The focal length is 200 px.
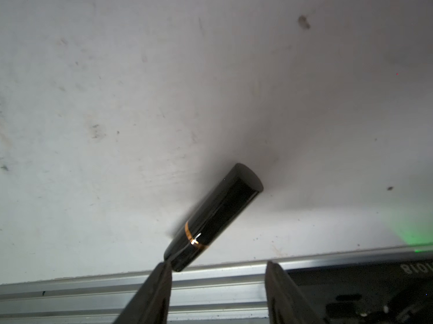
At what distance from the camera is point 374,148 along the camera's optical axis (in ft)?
0.337

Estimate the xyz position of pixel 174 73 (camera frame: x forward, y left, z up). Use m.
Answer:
(0.101, 0.022, 0.043)

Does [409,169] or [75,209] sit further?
[75,209]

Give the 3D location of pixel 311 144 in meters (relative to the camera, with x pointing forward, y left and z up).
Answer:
(0.106, -0.051, 0.009)

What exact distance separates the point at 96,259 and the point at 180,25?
0.176 metres

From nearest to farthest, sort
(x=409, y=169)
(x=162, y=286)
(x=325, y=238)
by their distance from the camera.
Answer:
(x=162, y=286), (x=409, y=169), (x=325, y=238)

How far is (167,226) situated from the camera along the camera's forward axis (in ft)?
0.461

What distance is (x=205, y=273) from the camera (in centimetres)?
15.3

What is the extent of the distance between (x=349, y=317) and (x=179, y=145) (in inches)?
6.24

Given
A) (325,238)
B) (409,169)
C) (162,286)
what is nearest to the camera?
(162,286)

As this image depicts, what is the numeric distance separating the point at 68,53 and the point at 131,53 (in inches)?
1.40

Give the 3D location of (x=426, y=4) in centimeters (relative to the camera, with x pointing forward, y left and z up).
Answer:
(7.9, -8.4, 5.9)

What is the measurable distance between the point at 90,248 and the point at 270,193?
0.150 meters

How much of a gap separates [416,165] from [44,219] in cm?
24.9

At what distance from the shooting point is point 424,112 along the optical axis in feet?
0.307

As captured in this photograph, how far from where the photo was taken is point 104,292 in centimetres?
18.1

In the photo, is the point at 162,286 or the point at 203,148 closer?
the point at 162,286

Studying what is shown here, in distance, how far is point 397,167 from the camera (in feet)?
0.344

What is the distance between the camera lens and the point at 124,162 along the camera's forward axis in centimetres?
12.4

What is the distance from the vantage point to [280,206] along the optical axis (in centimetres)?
12.3

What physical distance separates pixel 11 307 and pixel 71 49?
278 millimetres

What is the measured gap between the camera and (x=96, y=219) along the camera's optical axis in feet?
0.482

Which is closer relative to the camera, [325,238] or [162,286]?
[162,286]
